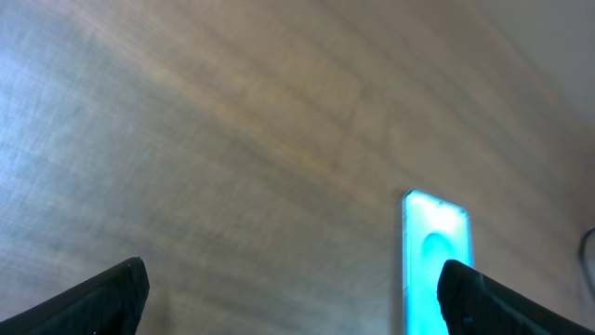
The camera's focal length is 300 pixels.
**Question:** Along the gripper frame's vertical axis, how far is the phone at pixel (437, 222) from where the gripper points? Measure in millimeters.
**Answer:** down: 67 mm

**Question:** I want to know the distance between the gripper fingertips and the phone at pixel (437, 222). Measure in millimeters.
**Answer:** 173 mm

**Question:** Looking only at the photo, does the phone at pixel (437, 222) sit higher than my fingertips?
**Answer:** yes

